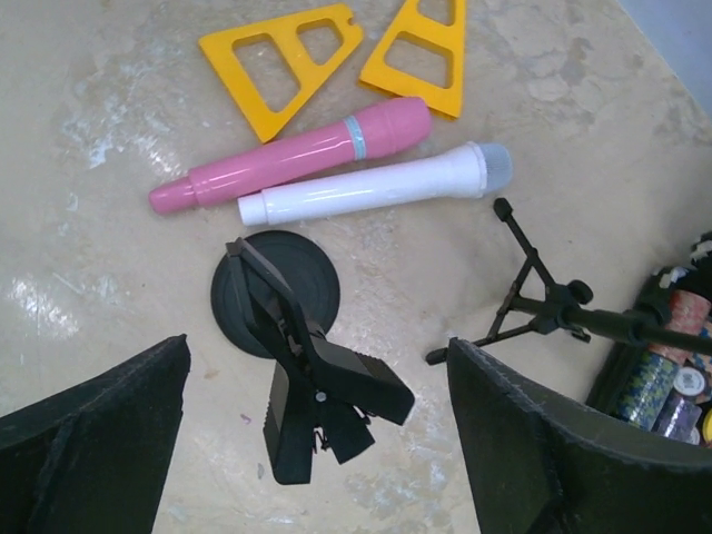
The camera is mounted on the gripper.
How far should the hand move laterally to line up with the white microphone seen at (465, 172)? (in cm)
11.1 to the right

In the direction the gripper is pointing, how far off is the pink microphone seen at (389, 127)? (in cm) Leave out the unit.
26.2

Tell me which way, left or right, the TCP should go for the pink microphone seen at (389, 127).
right

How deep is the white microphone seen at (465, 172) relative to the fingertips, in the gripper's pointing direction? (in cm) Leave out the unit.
24.6

